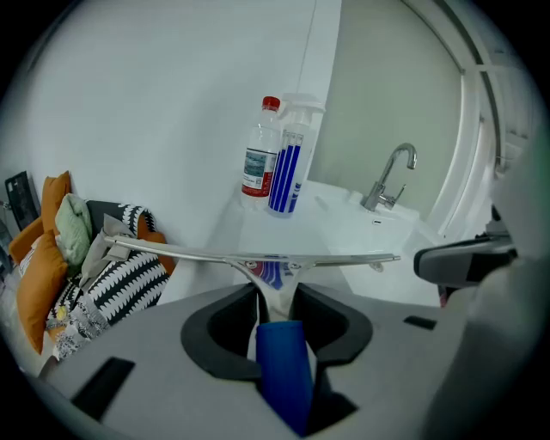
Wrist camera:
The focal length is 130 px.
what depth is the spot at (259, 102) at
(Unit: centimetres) 30.1 centimetres
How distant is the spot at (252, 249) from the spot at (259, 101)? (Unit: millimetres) 404 millimetres
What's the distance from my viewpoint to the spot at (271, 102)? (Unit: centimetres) 19.0 centimetres
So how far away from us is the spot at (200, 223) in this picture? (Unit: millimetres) 498 millimetres
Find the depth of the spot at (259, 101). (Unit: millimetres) 300 millimetres
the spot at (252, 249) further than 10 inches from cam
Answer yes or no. no
